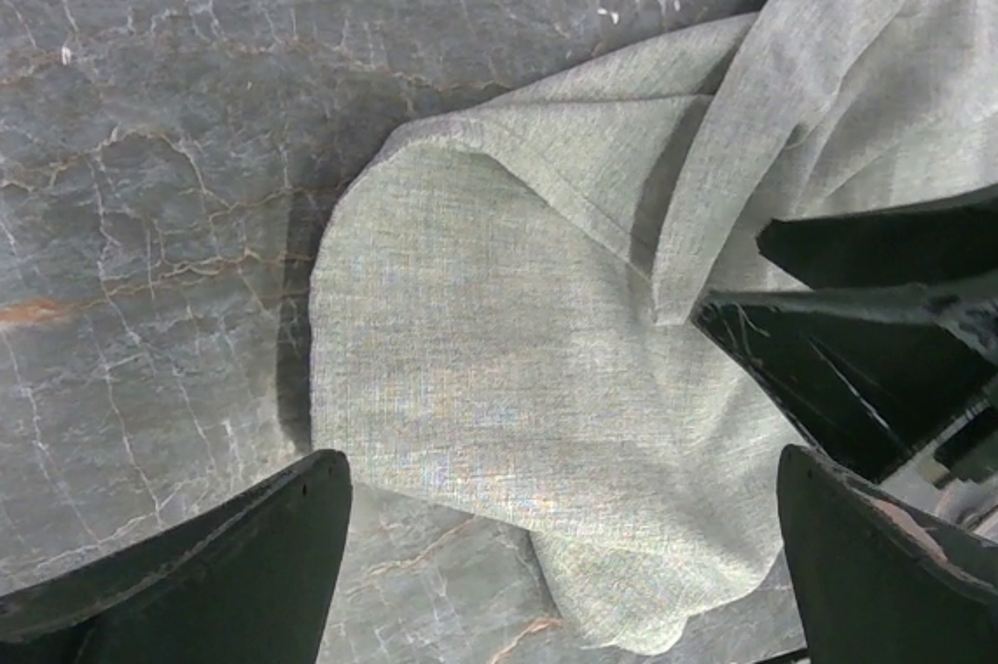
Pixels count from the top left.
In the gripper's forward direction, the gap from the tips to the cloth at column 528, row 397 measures 0.08 metres.
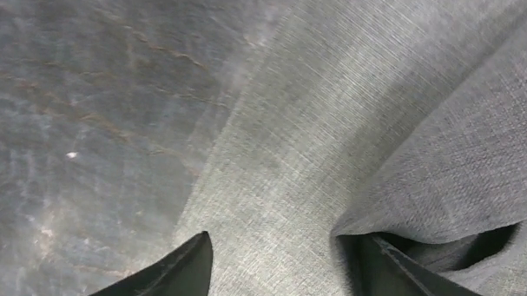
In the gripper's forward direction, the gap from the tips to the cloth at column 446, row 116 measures 0.02 metres.
